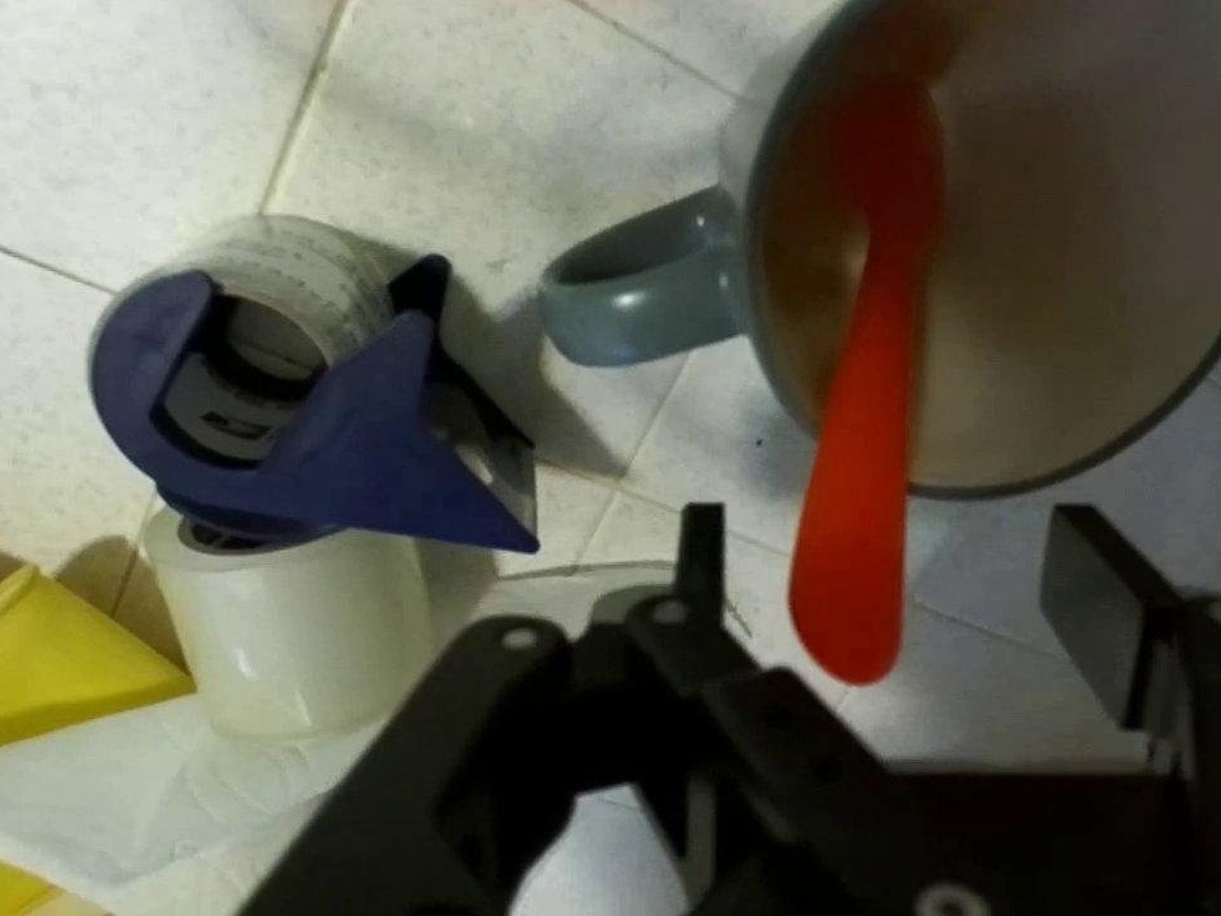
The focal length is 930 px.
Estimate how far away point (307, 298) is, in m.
0.182
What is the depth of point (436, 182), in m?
0.223
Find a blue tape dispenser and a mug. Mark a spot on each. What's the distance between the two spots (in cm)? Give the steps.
Blue tape dispenser: at (359, 437), depth ≈ 18.8 cm
Mug: at (1117, 103), depth ≈ 17.4 cm
Difference across the image ≈ 15.9 cm
Depth difference = 18.8 − 17.4 = 1.4 cm
Total distance = √(difference across the image² + depth difference²) = √(15.9² + 1.4²) = 16.0 cm
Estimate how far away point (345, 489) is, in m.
0.192
